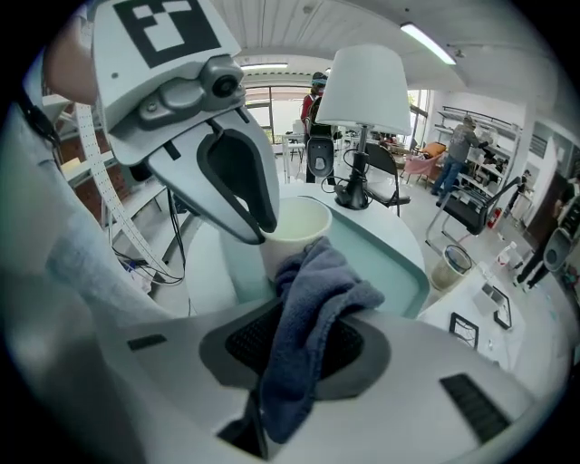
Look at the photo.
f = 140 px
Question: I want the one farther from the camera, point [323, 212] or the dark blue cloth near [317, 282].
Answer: Point [323, 212] is further.

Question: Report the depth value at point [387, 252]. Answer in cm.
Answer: About 21.4 cm.

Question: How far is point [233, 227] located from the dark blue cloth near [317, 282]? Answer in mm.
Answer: They're about 70 mm apart.

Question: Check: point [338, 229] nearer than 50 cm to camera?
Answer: yes

